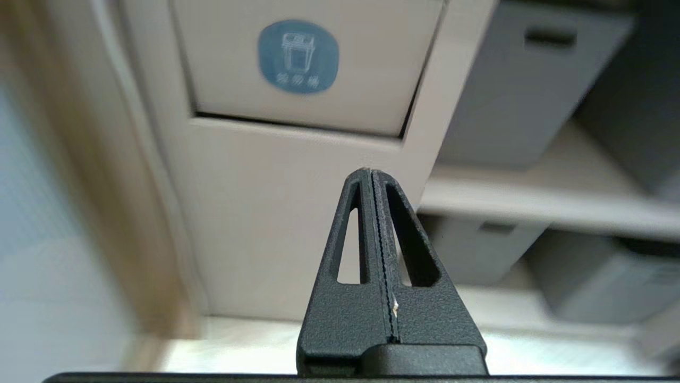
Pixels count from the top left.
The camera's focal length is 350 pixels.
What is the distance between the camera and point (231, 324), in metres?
roughly 0.821 metres

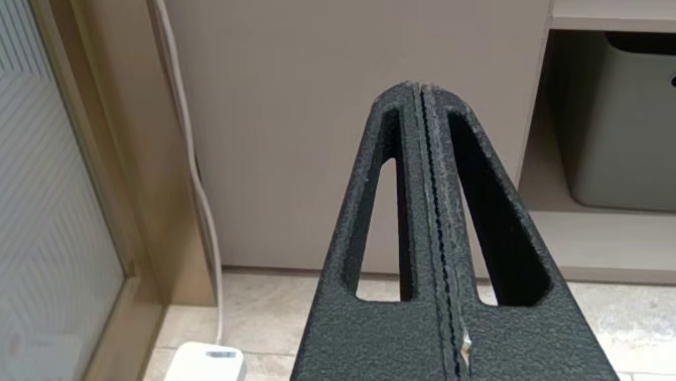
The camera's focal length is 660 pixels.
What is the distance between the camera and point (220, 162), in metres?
roughly 0.813 metres

